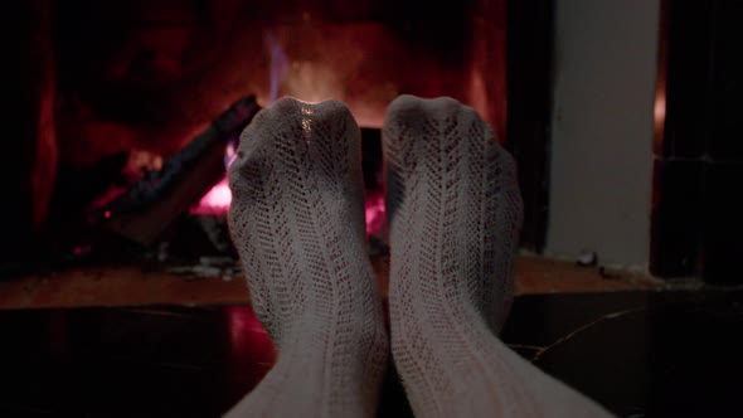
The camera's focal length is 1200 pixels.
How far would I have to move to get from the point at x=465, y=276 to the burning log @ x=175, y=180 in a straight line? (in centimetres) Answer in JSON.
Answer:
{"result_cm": 61.7}
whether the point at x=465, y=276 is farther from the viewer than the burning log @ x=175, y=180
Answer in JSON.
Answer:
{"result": false}
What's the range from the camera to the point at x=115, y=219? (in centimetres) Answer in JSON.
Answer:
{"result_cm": 168.3}
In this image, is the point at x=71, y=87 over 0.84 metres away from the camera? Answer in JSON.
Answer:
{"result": true}
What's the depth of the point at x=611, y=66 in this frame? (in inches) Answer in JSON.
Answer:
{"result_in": 61.8}
